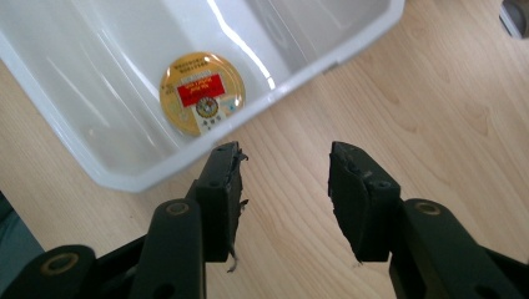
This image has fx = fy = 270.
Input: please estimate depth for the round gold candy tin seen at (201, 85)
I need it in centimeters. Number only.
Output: 23.5
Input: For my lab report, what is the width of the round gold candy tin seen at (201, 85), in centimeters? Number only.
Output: 7.1
